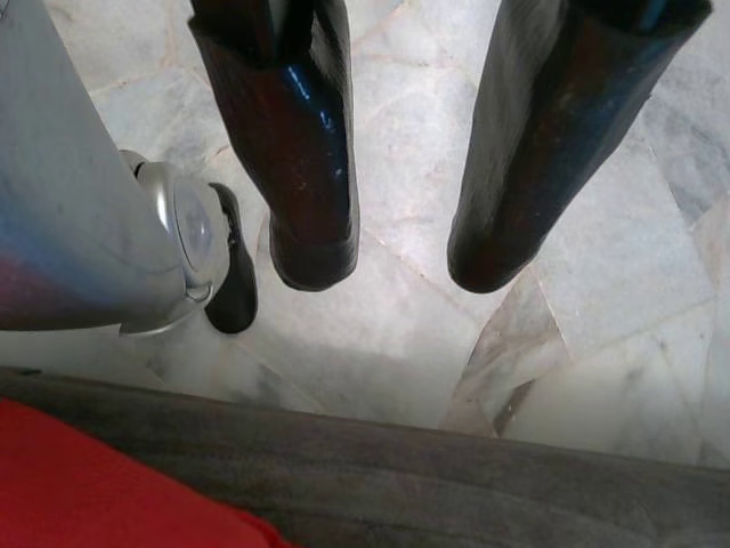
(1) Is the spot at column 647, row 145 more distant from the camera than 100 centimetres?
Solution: No.
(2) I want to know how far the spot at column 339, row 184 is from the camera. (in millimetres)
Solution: 65
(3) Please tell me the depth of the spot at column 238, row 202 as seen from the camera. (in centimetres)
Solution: 59.1
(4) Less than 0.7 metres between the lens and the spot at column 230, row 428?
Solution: Yes.
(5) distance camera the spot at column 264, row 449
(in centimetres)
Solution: 27.6
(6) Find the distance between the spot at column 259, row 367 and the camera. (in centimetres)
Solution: 59.9
